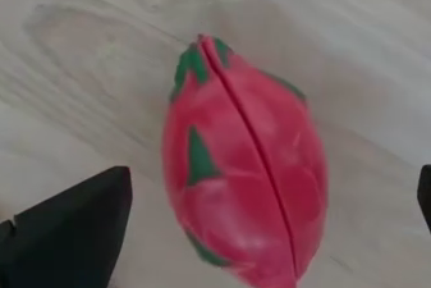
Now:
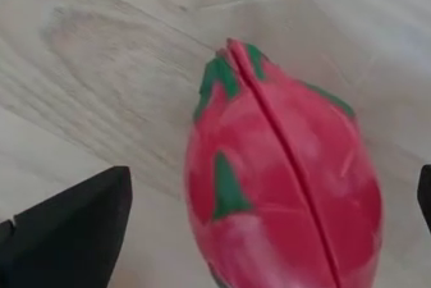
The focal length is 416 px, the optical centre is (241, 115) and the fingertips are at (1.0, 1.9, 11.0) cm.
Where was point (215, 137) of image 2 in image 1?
[188, 116]
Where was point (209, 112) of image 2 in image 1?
[182, 95]
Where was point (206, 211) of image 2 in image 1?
[181, 178]
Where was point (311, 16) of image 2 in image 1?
[270, 14]
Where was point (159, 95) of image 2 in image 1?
[134, 82]
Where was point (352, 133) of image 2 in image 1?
[303, 114]
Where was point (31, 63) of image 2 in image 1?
[15, 54]
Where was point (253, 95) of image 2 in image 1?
[221, 81]
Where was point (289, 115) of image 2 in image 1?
[251, 99]
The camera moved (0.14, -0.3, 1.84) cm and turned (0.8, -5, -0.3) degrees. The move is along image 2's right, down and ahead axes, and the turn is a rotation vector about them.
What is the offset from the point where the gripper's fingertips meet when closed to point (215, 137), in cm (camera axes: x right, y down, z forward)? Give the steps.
Match in image 1: (188, 116)
Lens distortion: small
Without the rotation = (188, 116) rotated by (-0.8, 5, 0.3) degrees = (225, 122)
Disparity in y = 122 - 137 = -15 px
Pixels from centre = 122 - 115 = 7 px
Depth = (focal length × move down - pixels from centre × move ahead) / disparity = (416 × (-0.3) - 7 × 1.84) / (-15) = (-124.8 - 12.88) / (-15) = -137.68 / (-15) = 9.2 cm
Right of the camera = (x - centre x) × depth / focal length = (215 - 241) × 9.2 / 416 = -0.6 cm
Down from the camera = (y - centre y) × depth / focal length = (137 - 115) × 9.2 / 416 = 0.5 cm
From the fingertips = (right, down, depth) - fingertips = (-0.6, 0.5, 9.2) - (1.0, 1.9, 11.0) = (-1.6, -1.4, -1.8) cm
Between the fingers? no
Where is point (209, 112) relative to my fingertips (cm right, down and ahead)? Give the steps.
Match in image 1: (182, 95)
Lens distortion: small
Without the rotation = (182, 95) rotated by (-0.8, 5, 0.3) degrees = (219, 101)
Disparity in y = 101 - 112 = -11 px
Pixels from centre = 101 - 115 = -14 px
Depth = (focal length × move down - pixels from centre × move ahead) / disparity = (416 × (-0.3) - (-14) × 1.84) / (-11) = (-124.8 - (-25.76)) / (-11) = -99.04 / (-11) = 9.0 cm
Right of the camera = (x - centre x) × depth / focal length = (209 - 241) × 9.0 / 416 = -0.7 cm
Down from the camera = (y - centre y) × depth / focal length = (112 - 115) × 9.0 / 416 = -0.1 cm
From the fingertips = (right, down, depth) - fingertips = (-0.7, -0.1, 9.0) - (1.0, 1.9, 11.0) = (-1.7, -2.0, -2.0) cm
Between the fingers? no
